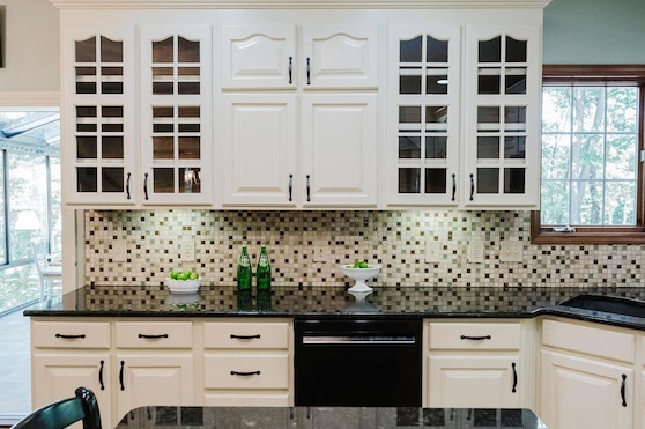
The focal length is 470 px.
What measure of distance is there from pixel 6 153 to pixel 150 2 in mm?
4305

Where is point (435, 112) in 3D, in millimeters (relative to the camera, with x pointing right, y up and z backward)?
(589, 532, -2438)

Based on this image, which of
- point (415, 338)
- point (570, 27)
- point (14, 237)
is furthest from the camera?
point (14, 237)

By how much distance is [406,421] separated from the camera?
3.77 ft

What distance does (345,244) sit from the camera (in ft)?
9.24

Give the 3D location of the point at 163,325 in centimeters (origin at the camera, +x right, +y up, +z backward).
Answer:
(-77, -54, -225)

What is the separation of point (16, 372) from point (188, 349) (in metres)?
2.46

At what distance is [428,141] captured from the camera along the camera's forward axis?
8.01 feet

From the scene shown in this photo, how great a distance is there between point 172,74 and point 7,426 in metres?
2.41

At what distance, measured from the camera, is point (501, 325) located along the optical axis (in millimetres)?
2256

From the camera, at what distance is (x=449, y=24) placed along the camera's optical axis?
2.41 metres

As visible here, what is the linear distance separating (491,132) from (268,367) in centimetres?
164

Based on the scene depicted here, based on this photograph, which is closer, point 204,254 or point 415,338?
point 415,338

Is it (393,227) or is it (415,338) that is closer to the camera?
(415,338)

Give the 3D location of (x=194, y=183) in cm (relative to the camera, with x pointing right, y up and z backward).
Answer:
(-68, 17, -247)

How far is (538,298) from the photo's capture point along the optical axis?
2531 millimetres

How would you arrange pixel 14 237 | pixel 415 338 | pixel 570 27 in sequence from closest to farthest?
1. pixel 415 338
2. pixel 570 27
3. pixel 14 237

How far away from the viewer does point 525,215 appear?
2782 mm

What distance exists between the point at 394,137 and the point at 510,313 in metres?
1.04

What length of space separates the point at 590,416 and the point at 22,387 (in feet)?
12.2

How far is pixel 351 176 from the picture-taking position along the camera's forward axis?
8.02 ft

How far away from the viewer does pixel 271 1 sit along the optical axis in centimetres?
239

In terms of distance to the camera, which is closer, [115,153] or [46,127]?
[115,153]
